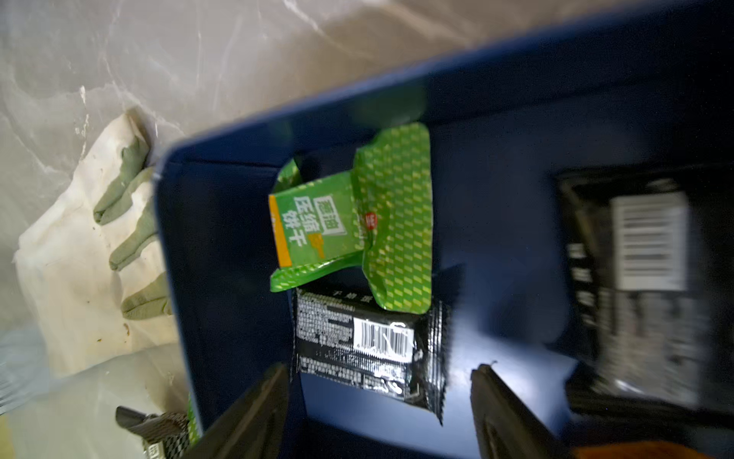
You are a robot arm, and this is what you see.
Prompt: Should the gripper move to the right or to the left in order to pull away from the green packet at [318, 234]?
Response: right

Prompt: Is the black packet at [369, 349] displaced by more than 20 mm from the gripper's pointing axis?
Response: no

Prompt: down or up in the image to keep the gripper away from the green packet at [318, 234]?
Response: down

